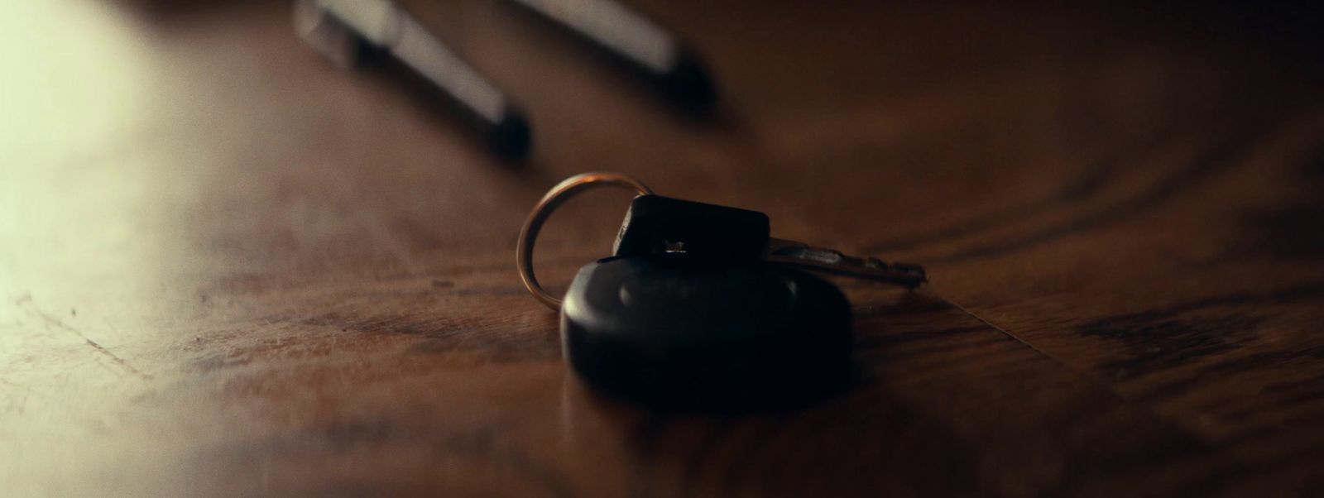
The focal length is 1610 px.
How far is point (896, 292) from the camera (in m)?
0.335
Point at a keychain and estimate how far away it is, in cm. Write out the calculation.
Position in the image: (703, 304)
Opposite edges: (520, 272), (926, 280)
Span in pixels = √((926 - 520)² + (280 - 272)²) = 406 px
Physical span ≈ 7.0 cm
Depth = focal length · physical span / span in pixels = 1610 · 7.0 / 406 = 27.8 cm
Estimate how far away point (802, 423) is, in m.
0.269
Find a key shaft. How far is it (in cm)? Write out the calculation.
Position in the image: (844, 262)
Opposite edges: (765, 249), (927, 279)
Span in pixels = √((927 - 765)² + (279 - 249)²) = 165 px
Physical span ≈ 3.2 cm
Depth = focal length · physical span / span in pixels = 1610 · 3.2 / 165 = 31.2 cm
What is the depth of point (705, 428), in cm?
26.7
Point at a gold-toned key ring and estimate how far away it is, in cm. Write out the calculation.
Position in the image: (547, 212)
Opposite edges: (520, 277), (602, 172)
Span in pixels = √((602 - 520)² + (277 - 172)²) = 133 px
Physical span ≈ 2.6 cm
Depth = focal length · physical span / span in pixels = 1610 · 2.6 / 133 = 31.5 cm
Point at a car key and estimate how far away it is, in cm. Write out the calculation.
Position in the image: (738, 240)
Opposite edges: (626, 218), (926, 277)
Span in pixels = √((926 - 626)² + (277 - 218)²) = 306 px
Physical span ≈ 5.8 cm
Depth = focal length · physical span / span in pixels = 1610 · 5.8 / 306 = 30.5 cm
